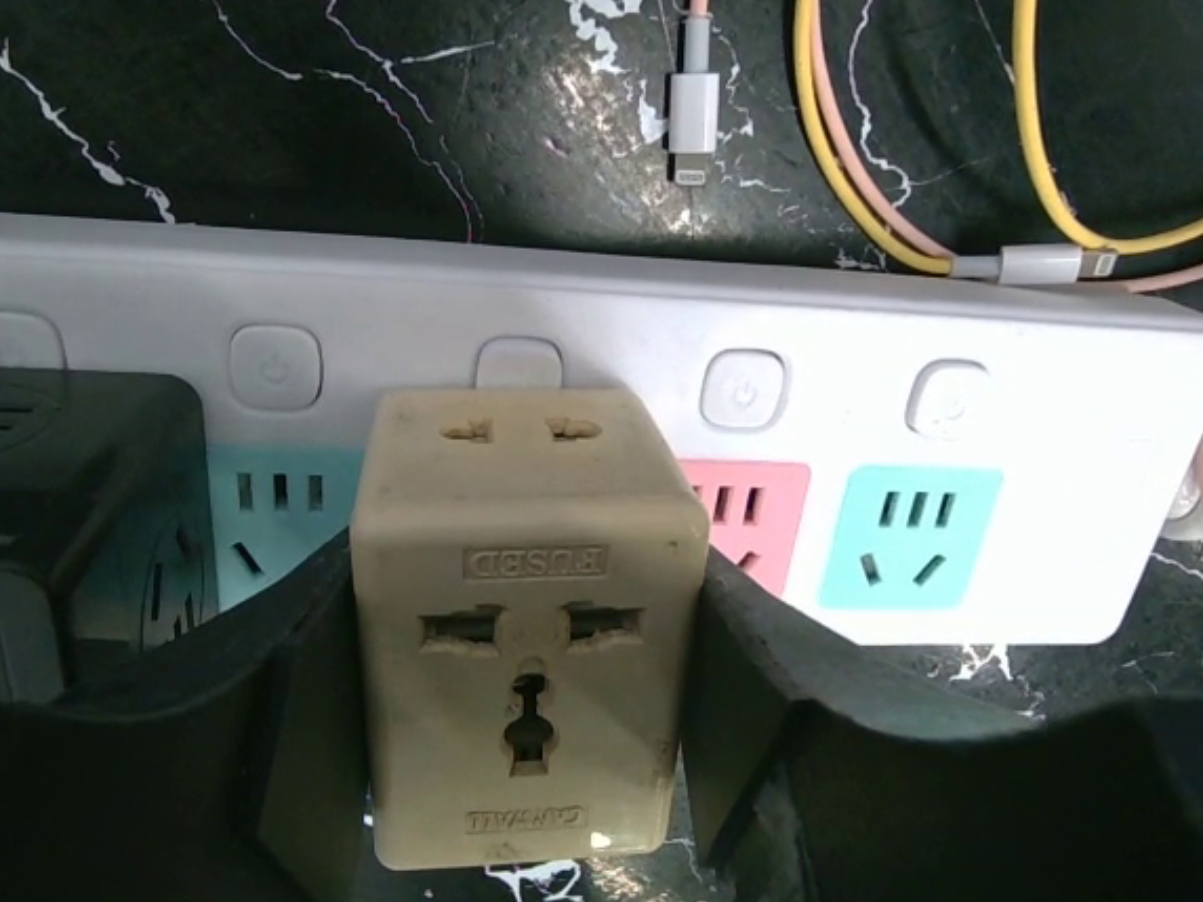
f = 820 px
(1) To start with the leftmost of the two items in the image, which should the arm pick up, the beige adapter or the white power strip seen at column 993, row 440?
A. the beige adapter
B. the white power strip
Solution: A
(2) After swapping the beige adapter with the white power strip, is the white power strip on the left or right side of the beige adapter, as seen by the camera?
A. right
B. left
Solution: B
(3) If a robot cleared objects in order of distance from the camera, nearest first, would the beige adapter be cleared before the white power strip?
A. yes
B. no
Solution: A
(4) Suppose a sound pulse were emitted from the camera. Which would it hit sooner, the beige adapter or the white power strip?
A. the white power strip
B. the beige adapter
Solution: B
